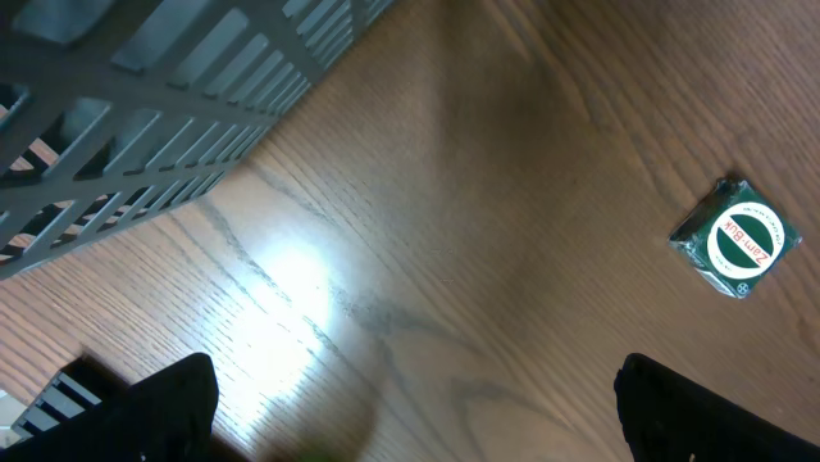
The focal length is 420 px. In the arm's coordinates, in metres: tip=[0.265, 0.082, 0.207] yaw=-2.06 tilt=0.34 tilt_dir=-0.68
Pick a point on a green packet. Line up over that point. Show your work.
Green packet: at (733, 238)
Spot straight below the gripper: (392, 242)
Offset right in the picture ~ 0.249 m
Offset up in the picture ~ 0.008 m
Picture right, in the arm's axes = (cos(yaw), sin(yaw)) = (cos(-2.06), sin(-2.06)) = (-0.470, -0.883)
Picture up, in the arm's axes = (-sin(yaw), cos(yaw)) = (0.883, -0.470)
Move = offset right * picture right + offset up * picture up = 0.249 * (-0.470, -0.883) + 0.008 * (0.883, -0.470) = (-0.110, -0.224) m
Goal = tip + move = (0.265, 0.082) + (-0.110, -0.224) = (0.155, -0.142) m
Length of the move = sqrt((-0.110)**2 + (-0.224)**2) = 0.250 m
Lined up before moving (within 0.02 m)? 0.250 >= 0.02, so no
